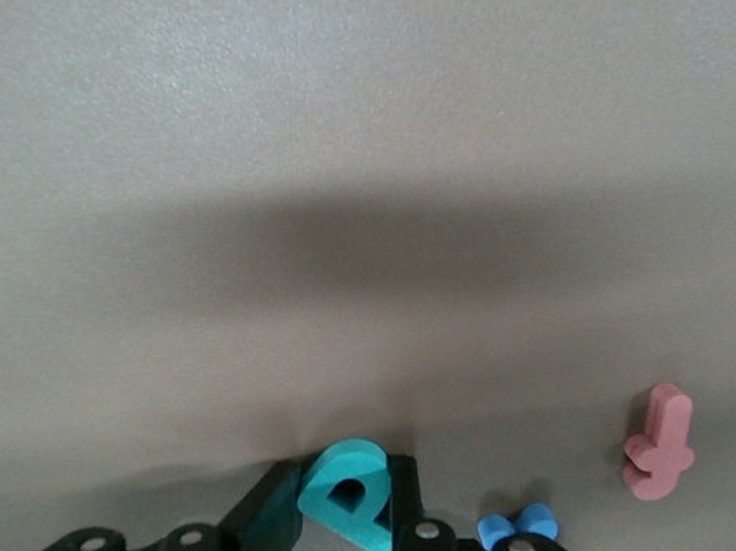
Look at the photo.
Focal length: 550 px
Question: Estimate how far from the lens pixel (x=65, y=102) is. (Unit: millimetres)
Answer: 129mm.

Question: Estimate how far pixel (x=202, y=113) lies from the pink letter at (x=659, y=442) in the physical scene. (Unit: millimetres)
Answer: 153mm.

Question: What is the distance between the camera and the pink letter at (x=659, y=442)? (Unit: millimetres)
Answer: 155mm.

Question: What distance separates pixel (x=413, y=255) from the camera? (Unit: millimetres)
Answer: 143mm.

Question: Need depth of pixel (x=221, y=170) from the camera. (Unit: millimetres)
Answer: 135mm.

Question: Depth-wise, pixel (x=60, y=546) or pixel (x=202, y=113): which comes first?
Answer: Pixel (x=60, y=546).

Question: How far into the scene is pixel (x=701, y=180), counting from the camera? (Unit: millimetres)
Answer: 145mm.

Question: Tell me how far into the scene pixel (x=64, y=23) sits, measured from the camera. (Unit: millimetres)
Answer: 125mm.

